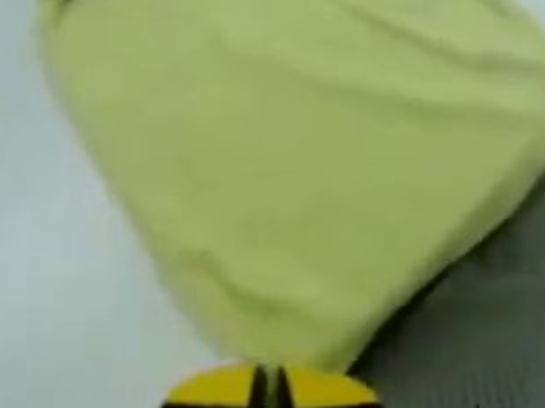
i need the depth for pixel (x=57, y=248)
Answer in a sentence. The depth of pixel (x=57, y=248) is 0.121 meters.
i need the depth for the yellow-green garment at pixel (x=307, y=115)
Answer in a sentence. The depth of the yellow-green garment at pixel (x=307, y=115) is 0.160 meters.
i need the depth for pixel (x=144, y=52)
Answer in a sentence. The depth of pixel (x=144, y=52) is 0.155 meters.
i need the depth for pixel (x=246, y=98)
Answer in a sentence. The depth of pixel (x=246, y=98) is 0.157 meters.
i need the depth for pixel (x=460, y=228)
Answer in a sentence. The depth of pixel (x=460, y=228) is 0.159 meters.
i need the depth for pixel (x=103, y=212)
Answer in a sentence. The depth of pixel (x=103, y=212) is 0.130 meters.
